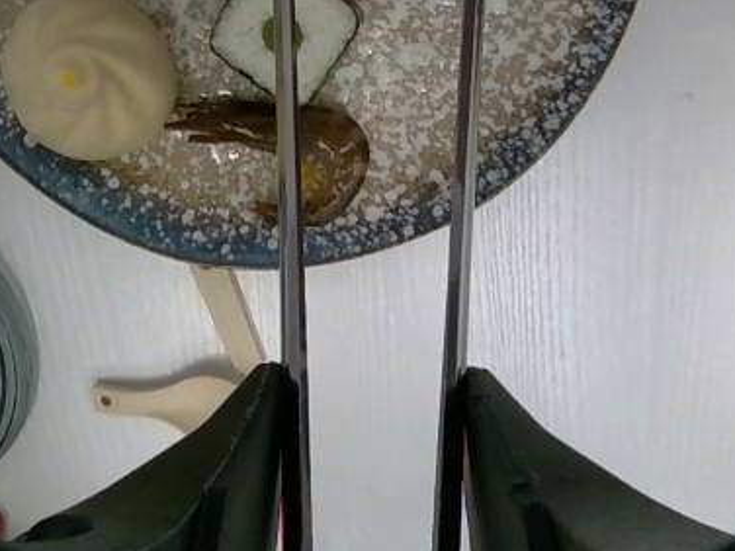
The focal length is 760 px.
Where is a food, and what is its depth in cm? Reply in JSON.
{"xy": [88, 77], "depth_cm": 25.3}
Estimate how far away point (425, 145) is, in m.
0.296
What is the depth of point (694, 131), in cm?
30.5
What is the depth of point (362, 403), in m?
0.339
